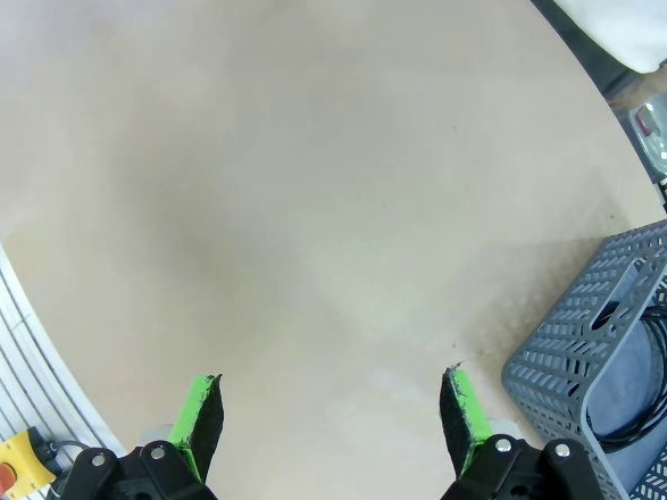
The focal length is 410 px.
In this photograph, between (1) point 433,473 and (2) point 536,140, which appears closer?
(1) point 433,473

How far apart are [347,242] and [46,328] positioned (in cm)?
26.7

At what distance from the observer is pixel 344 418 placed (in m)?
0.308

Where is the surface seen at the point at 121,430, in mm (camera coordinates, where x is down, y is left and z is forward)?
(148, 176, 284)

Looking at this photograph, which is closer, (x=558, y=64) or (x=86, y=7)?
(x=86, y=7)

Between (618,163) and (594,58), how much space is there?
139 mm

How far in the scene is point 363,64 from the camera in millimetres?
336

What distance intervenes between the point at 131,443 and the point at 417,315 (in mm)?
261

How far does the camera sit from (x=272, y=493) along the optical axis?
295mm

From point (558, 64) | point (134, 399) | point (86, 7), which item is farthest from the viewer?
point (558, 64)

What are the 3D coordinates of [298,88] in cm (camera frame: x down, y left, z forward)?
(-13.7, 2.9, 32.7)

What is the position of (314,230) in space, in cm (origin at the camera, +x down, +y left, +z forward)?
(-1.6, 1.5, 31.8)

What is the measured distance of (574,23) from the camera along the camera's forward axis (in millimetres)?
367

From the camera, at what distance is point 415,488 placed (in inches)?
12.19

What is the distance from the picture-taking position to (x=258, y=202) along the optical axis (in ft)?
1.032

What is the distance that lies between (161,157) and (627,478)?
1.969 feet

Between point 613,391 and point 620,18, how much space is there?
1.352ft

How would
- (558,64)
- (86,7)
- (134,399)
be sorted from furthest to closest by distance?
1. (558,64)
2. (86,7)
3. (134,399)

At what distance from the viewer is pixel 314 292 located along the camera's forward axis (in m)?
0.314

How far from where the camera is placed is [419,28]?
34.7 centimetres

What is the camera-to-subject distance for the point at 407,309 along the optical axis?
0.321m

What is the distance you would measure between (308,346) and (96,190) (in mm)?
217

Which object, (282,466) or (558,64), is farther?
(558,64)
